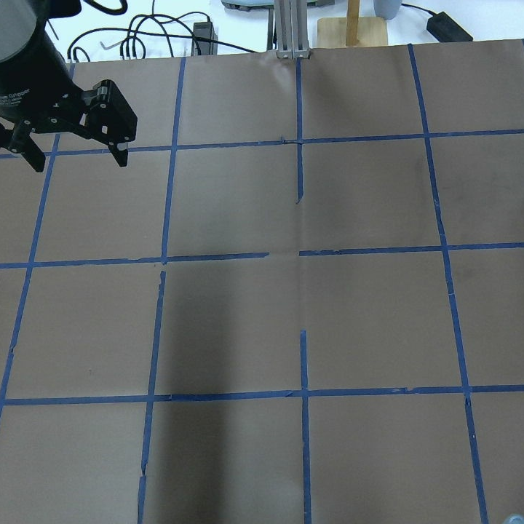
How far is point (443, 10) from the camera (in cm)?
121.0
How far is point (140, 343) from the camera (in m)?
0.832
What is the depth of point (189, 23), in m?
1.222
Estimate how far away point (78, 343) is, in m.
0.836
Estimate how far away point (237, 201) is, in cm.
94.0
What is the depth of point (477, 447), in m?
0.741
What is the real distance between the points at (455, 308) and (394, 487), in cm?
29.4
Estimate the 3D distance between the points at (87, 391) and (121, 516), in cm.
19.2
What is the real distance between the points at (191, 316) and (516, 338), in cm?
52.4
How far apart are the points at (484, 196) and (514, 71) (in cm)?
30.7
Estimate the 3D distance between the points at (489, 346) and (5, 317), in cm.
80.2
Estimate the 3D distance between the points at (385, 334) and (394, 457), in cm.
18.6
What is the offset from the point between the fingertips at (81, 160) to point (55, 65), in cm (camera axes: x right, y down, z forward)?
3.0, -5.5, -12.7
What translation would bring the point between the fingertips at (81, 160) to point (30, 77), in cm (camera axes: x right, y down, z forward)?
1.9, -3.7, -14.8
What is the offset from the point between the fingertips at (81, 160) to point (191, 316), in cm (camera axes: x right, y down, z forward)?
6.3, 20.2, 28.9
